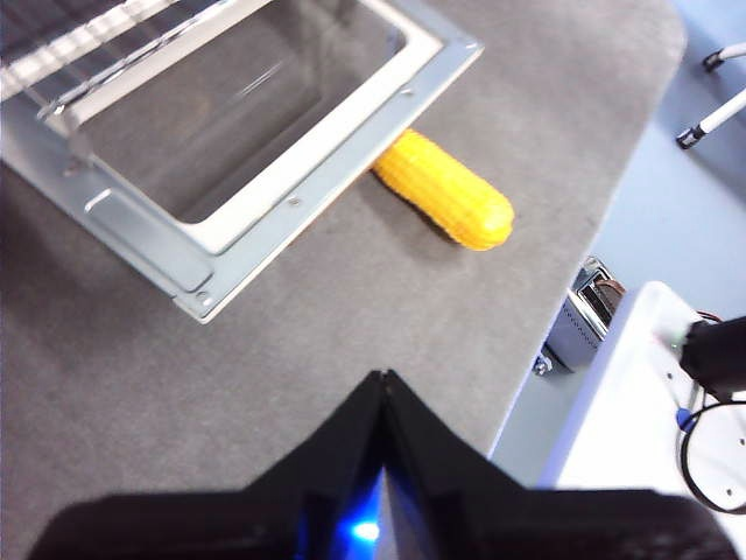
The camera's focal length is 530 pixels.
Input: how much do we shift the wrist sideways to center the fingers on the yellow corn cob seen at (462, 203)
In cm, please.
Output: It's 5.6 centimetres to the right.
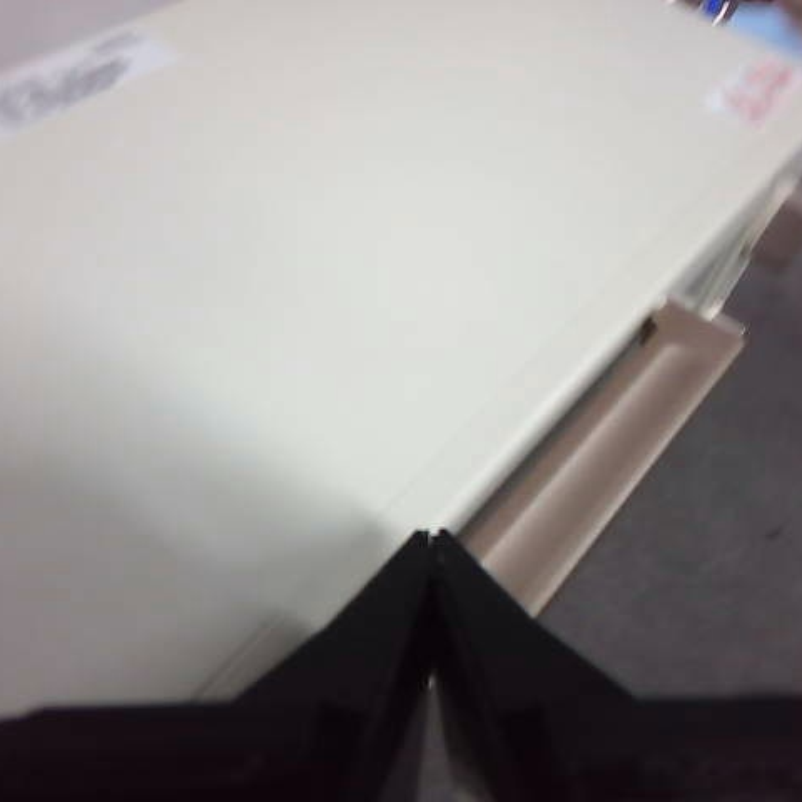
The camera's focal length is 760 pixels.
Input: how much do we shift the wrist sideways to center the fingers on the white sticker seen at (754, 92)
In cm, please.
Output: It's 11.5 centimetres to the right.
